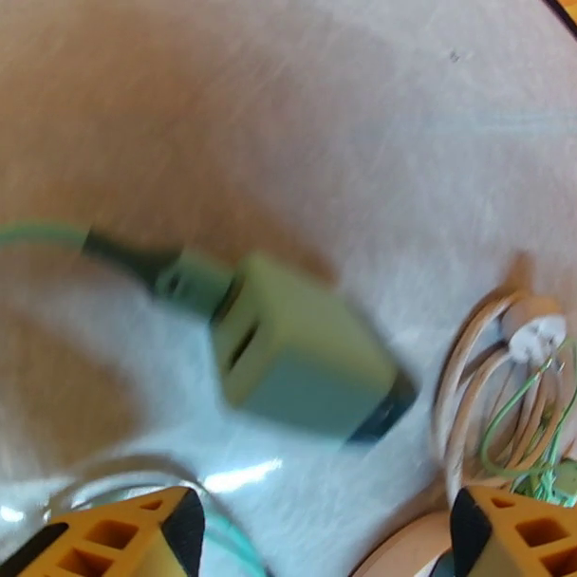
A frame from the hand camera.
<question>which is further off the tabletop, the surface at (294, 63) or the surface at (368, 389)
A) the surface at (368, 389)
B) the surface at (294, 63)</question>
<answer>A</answer>
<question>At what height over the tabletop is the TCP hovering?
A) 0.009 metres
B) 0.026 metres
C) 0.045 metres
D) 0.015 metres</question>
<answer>C</answer>
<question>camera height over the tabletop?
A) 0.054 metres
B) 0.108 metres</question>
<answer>B</answer>
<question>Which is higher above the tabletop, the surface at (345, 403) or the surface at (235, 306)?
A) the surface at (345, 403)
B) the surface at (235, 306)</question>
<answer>A</answer>
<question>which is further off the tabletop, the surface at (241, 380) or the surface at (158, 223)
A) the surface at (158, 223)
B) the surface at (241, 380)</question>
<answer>B</answer>
